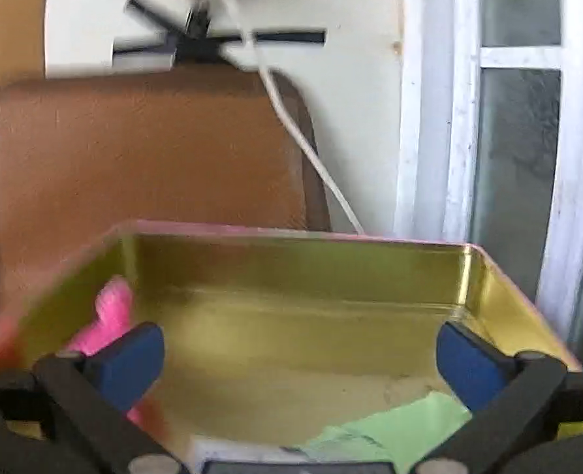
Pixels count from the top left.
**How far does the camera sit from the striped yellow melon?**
not in view

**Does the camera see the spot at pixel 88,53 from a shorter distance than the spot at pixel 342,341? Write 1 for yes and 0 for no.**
0

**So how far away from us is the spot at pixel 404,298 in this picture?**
401 millimeters

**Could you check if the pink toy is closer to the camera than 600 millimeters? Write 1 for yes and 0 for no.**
1

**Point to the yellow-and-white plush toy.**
not found

